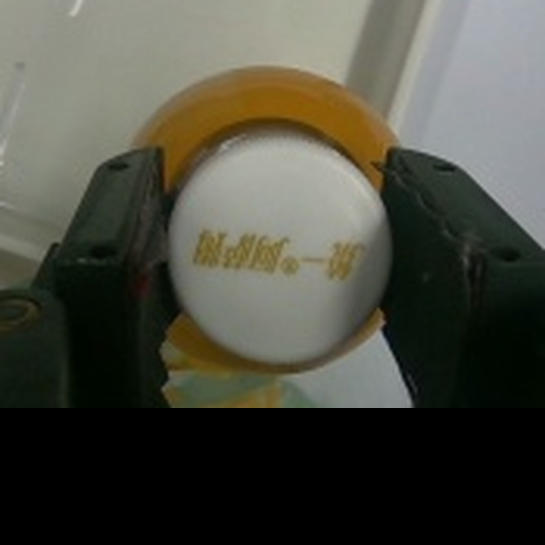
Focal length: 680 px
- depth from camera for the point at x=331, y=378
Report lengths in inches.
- 10.3 in
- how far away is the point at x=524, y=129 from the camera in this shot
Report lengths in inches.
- 10.2 in
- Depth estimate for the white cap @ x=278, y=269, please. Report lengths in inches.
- 3.8 in
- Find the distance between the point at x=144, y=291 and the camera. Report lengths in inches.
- 3.2 in
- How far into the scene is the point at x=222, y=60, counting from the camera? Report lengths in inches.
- 10.0 in
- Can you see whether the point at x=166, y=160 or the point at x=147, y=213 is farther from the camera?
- the point at x=166, y=160
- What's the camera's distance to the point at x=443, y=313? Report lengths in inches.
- 3.3 in
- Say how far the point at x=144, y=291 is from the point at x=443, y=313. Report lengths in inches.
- 1.4 in
